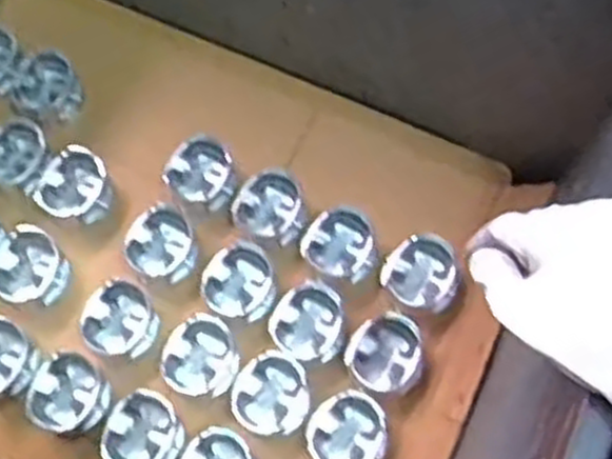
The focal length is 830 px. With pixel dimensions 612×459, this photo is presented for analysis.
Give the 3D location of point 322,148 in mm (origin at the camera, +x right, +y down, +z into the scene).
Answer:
(19, -90, 933)

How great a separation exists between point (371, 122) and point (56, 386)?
437 mm

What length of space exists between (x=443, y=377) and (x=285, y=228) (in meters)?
0.220

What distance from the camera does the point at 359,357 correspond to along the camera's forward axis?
32.95 inches

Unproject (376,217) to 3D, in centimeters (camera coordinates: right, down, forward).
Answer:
(7.8, -1.3, 92.2)

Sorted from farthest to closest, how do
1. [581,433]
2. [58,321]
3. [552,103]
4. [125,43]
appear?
[125,43] → [58,321] → [552,103] → [581,433]

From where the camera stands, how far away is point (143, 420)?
0.803 metres

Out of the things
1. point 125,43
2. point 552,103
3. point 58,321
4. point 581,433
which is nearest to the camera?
point 581,433

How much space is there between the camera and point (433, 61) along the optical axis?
2.728ft

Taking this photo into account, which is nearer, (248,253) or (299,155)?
(248,253)

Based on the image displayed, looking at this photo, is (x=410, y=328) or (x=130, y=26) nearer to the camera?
(x=410, y=328)

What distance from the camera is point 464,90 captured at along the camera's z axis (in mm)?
852

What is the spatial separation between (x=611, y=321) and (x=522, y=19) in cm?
36.5

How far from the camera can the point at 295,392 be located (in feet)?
2.661

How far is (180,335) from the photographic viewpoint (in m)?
0.828

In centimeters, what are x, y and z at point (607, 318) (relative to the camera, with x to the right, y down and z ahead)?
(15.3, 4.5, 42.9)

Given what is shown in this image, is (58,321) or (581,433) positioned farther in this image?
(58,321)

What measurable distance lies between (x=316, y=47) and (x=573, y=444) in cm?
58.4

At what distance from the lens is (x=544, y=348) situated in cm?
43.1

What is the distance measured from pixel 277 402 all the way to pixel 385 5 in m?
0.394

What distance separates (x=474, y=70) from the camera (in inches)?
32.06

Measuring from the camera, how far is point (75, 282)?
0.887 metres

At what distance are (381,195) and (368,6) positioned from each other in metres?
0.211
